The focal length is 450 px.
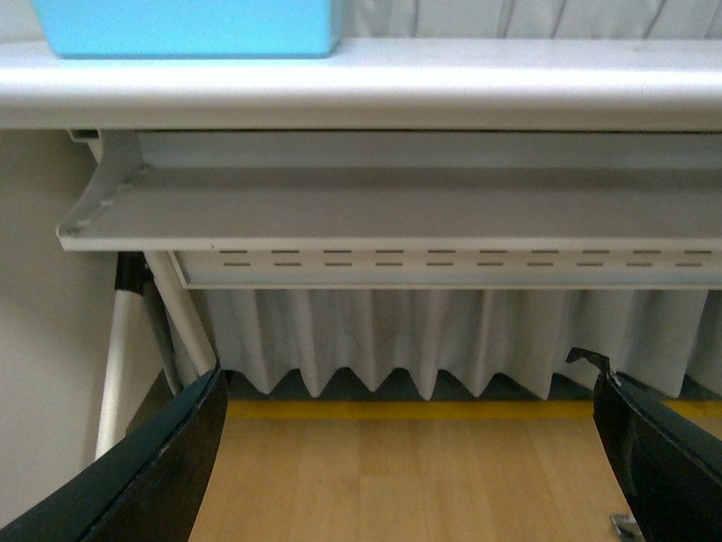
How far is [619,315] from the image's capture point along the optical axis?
0.879 metres

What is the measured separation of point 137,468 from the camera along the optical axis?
69 mm

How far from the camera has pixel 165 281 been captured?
2.370 ft

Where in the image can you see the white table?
(372,85)

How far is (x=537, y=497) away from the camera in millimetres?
757

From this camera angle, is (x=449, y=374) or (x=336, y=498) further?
(x=449, y=374)

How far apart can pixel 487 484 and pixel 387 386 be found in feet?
0.865

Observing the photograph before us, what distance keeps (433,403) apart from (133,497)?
883 millimetres

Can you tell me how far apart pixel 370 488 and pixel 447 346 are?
321 millimetres

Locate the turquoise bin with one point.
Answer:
(193, 27)

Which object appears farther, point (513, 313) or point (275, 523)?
point (513, 313)

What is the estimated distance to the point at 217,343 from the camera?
924 mm

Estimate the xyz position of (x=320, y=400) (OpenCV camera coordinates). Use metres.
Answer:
(-0.080, 0.248, 0.910)

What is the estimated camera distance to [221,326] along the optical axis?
912 mm

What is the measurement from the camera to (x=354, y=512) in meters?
0.743

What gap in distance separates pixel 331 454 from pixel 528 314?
476 mm

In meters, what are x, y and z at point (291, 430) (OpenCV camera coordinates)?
(-0.131, 0.291, 0.854)

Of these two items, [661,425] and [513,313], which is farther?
[513,313]

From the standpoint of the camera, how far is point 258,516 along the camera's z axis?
2.422 ft
